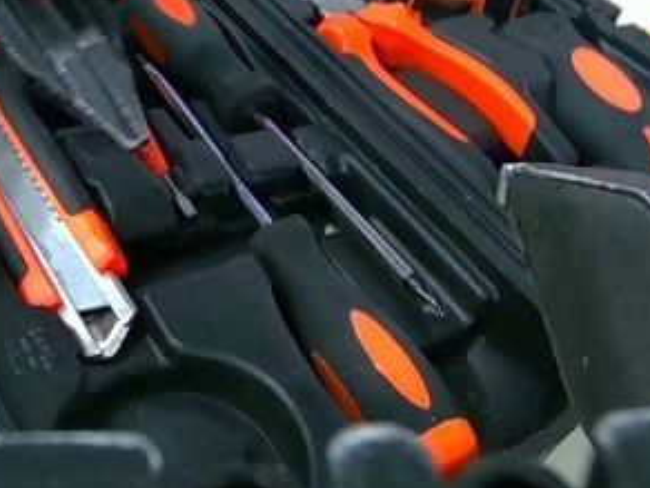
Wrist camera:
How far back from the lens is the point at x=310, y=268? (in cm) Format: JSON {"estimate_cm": 23.2}
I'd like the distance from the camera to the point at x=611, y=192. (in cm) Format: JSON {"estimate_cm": 8.4}
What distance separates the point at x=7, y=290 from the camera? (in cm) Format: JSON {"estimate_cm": 22.1}
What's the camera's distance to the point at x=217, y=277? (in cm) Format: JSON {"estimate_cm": 22.9}
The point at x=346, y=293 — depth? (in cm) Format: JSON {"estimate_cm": 22.9}
